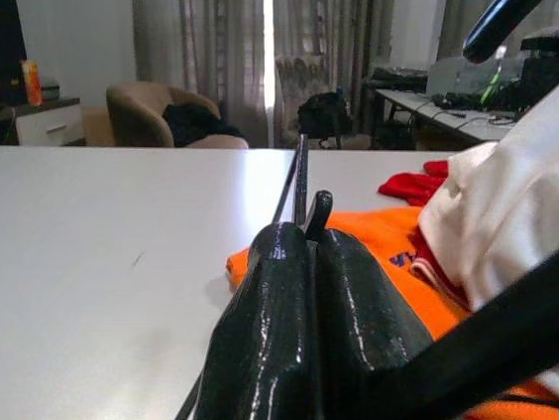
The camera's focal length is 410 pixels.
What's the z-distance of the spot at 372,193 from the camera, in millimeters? 531 millimeters
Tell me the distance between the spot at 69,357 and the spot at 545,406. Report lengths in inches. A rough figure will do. 10 inches
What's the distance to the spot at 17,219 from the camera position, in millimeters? 422 millimeters
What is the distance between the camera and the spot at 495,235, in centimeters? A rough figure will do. 20 centimeters
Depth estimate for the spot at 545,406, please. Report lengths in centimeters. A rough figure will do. 16 centimeters
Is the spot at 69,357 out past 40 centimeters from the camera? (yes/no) no
